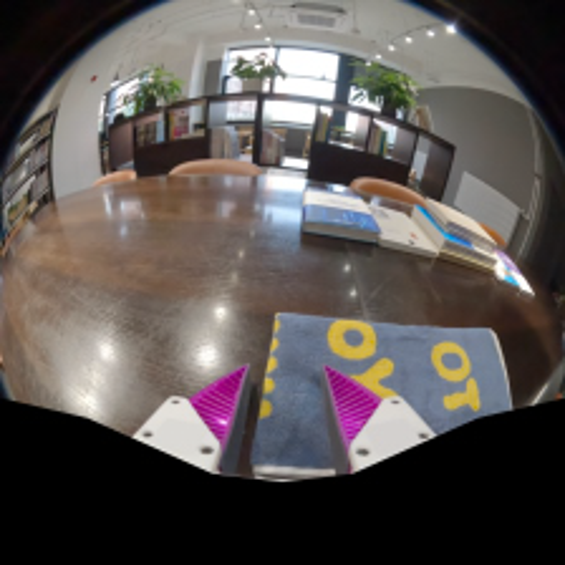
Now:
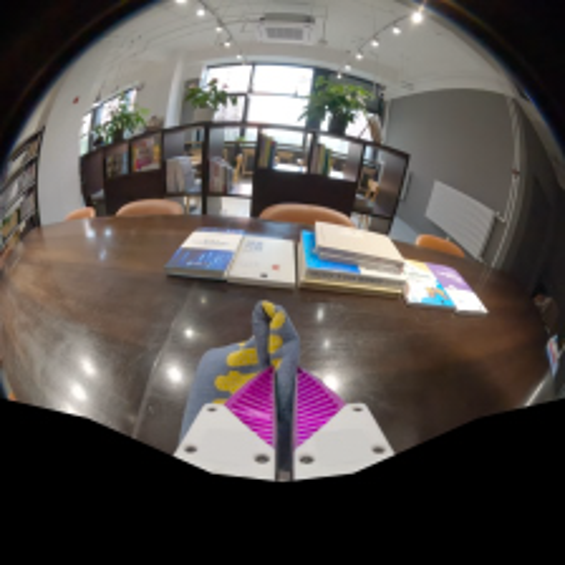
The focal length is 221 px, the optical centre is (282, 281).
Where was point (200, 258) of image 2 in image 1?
[344, 217]
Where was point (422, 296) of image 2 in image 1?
[502, 274]
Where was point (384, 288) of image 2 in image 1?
[486, 265]
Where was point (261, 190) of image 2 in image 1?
[316, 164]
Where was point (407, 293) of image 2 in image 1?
[495, 271]
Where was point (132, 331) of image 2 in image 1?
[303, 302]
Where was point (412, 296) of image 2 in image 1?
[498, 274]
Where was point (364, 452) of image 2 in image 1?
on the gripper
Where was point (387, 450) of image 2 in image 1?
on the gripper
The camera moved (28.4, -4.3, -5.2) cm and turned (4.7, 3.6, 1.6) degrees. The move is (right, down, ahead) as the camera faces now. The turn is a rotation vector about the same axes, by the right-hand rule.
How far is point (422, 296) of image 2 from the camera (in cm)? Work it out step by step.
Match in image 1: (502, 274)
Lens distortion: too large to triangulate
Depth ≈ 49.6 cm
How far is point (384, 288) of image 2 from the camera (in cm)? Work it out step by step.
Match in image 1: (486, 265)
Lens distortion: too large to triangulate
Depth ≈ 48.1 cm
